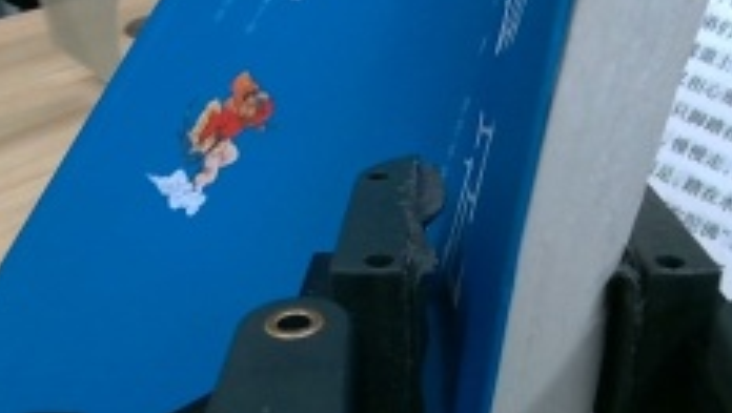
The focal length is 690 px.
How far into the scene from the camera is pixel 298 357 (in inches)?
2.77

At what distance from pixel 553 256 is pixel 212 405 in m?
0.04

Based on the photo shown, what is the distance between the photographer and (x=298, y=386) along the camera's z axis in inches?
2.60

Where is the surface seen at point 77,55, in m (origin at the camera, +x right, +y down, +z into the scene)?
(-0.156, -0.083, 0.401)

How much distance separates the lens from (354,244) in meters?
0.09

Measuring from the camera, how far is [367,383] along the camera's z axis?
8.1 centimetres

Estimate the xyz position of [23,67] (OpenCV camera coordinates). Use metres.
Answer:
(-0.201, -0.082, 0.438)

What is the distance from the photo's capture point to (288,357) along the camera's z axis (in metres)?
0.07

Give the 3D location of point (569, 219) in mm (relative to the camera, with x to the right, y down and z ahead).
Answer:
(23, 1, 74)

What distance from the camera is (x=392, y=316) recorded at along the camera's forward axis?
79mm

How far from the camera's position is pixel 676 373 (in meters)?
0.07

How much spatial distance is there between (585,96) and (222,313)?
0.387 feet

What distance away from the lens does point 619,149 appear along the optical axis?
0.07 metres

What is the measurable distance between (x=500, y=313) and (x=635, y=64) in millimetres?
31

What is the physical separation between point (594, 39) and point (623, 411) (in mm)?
43

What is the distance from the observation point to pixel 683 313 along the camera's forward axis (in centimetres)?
7.3

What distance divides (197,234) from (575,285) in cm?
12.0
